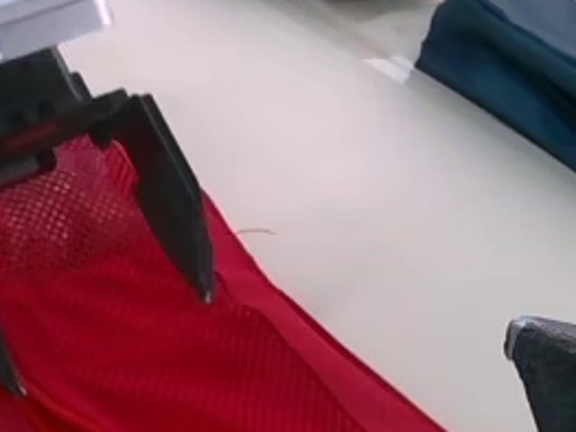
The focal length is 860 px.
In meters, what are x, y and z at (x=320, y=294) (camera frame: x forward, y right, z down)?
(0.395, 0.014, 0.036)

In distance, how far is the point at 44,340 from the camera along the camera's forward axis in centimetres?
31.4

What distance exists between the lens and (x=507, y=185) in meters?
0.54

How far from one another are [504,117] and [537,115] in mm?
22

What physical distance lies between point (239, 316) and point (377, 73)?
12.11 inches

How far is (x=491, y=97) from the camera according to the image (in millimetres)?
605

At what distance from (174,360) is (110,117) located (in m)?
0.10

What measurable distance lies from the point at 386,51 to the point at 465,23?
0.06 metres

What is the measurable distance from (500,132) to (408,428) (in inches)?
12.13

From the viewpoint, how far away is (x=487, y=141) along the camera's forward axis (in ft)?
1.90

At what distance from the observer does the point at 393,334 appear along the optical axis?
15.18 inches

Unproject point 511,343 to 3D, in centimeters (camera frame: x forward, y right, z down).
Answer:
(10.8, 2.6, 1.5)

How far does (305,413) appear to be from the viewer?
1.052 feet

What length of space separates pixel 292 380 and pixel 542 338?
9.43 inches

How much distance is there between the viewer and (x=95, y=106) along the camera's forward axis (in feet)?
0.98

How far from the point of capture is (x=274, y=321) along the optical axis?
0.36 m

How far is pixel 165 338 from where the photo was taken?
0.33m

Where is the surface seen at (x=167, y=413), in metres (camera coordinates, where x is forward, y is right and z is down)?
(0.303, -0.043, 0.071)
